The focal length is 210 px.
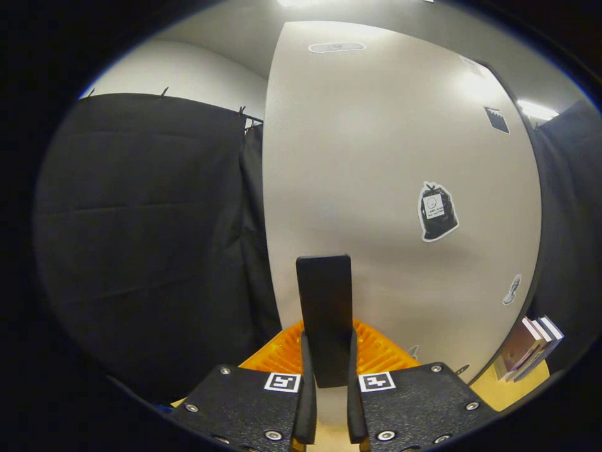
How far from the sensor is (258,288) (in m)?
1.053

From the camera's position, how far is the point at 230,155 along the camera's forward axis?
1.109 metres

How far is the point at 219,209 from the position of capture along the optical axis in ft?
3.437

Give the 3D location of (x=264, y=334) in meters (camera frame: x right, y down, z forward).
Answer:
(-0.233, 0.702, 1.011)

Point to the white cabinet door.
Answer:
(392, 176)

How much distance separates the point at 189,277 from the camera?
0.852 meters

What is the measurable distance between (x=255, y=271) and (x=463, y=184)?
105.0 centimetres

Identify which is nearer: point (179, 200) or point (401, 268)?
point (401, 268)

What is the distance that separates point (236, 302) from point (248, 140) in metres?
1.081

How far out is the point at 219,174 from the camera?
1051 millimetres

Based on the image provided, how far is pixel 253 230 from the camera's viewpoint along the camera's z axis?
1082 mm

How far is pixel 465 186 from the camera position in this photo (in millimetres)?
149

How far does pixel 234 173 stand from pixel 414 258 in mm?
1159

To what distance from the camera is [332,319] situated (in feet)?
0.415

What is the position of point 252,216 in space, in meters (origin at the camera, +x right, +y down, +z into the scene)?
(-0.264, -0.061, 1.091)

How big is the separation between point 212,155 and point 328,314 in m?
1.135

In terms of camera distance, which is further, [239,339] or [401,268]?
[239,339]
